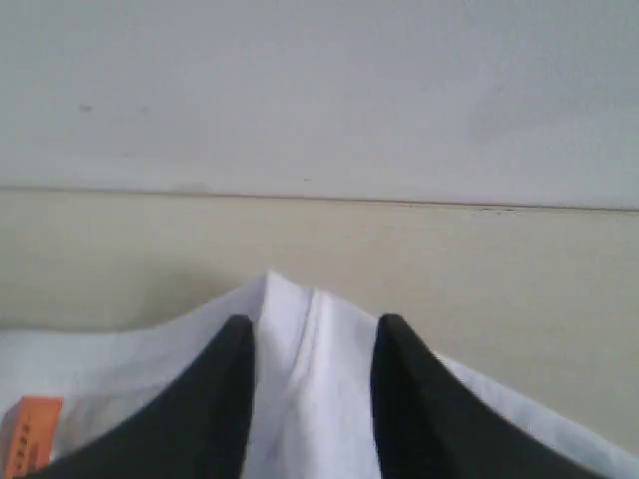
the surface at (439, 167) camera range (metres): 0.198
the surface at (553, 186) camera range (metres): 0.198
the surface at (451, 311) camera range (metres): 0.186
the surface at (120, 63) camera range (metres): 0.169
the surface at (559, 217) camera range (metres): 0.196
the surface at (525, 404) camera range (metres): 0.164
